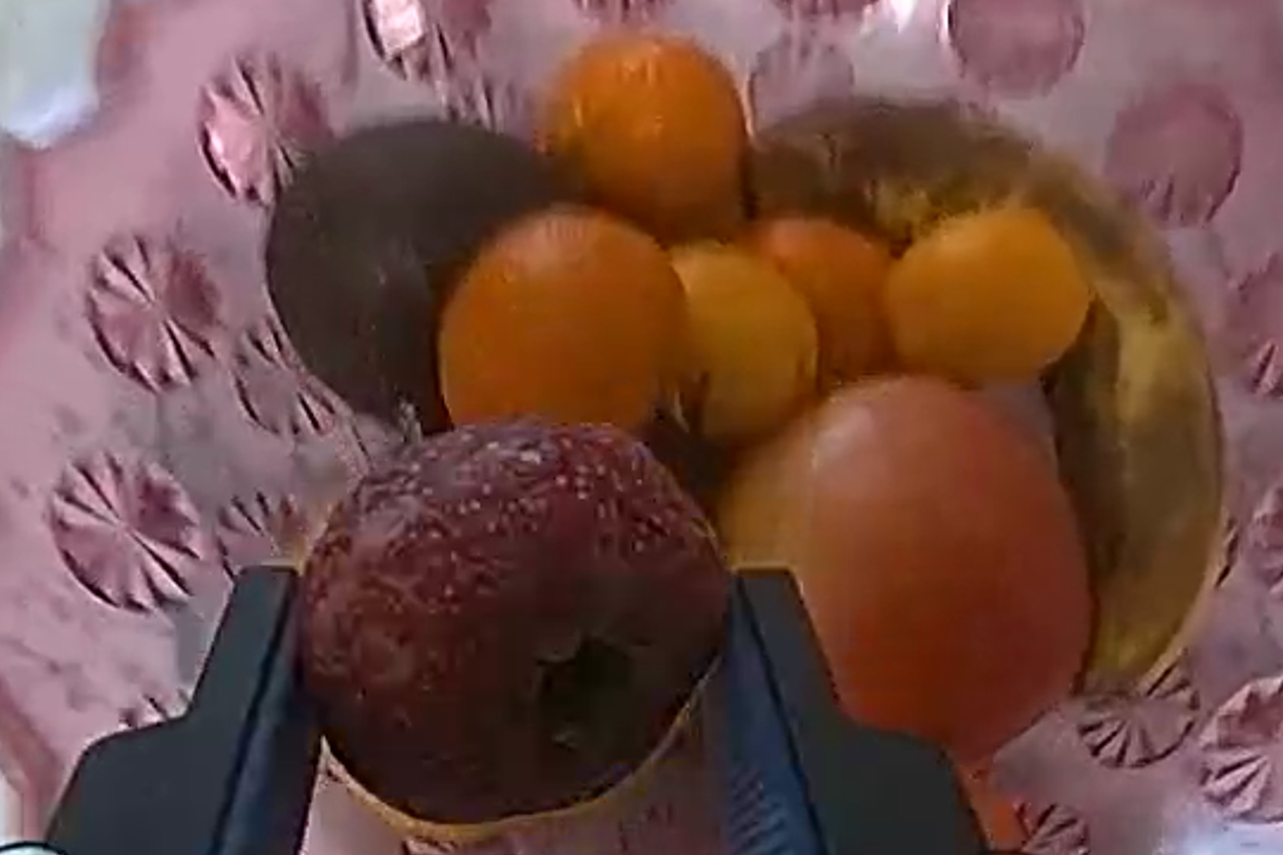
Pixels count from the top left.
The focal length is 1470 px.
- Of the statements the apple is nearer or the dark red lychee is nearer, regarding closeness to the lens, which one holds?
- The dark red lychee is nearer
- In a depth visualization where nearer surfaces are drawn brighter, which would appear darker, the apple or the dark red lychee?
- The apple
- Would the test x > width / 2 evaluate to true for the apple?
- Yes
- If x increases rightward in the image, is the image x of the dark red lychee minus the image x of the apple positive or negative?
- Negative
